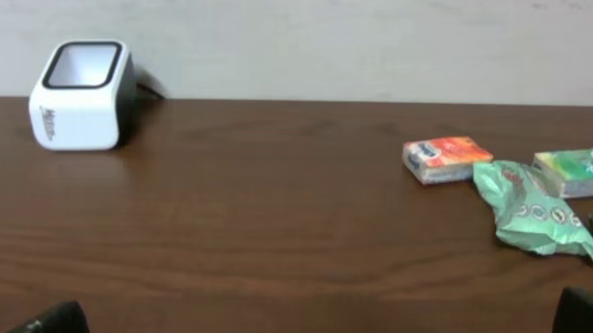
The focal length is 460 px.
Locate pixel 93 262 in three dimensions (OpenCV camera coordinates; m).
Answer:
(-0.155, 0.073, 0.353)

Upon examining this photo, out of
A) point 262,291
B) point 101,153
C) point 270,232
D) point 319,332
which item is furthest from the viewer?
point 101,153

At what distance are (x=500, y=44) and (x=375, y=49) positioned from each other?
0.159 meters

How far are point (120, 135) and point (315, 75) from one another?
0.253 m

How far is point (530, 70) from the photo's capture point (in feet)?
1.921

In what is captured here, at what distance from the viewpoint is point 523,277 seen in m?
0.333

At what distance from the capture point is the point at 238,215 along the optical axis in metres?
0.402

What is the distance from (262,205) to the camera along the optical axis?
414 mm

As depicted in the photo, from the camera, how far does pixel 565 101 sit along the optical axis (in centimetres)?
60.6

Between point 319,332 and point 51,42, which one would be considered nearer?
point 319,332

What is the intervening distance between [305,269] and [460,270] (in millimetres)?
117

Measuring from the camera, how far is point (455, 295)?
0.319 m

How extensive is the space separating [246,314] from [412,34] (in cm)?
41.0

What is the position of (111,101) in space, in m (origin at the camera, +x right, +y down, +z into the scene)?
(-0.183, -0.064, 0.459)

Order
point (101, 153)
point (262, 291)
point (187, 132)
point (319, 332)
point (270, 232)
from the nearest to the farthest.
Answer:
point (319, 332) < point (262, 291) < point (270, 232) < point (101, 153) < point (187, 132)

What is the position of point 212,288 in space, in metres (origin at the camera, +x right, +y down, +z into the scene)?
(-0.060, 0.088, 0.328)

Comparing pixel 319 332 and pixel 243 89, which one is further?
pixel 243 89

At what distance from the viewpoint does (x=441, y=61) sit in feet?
1.909

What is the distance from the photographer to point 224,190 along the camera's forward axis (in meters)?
0.437

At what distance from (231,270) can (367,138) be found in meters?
0.248

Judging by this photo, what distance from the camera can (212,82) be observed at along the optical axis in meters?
0.608

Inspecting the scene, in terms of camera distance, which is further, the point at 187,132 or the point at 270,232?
the point at 187,132

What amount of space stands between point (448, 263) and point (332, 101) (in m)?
0.321
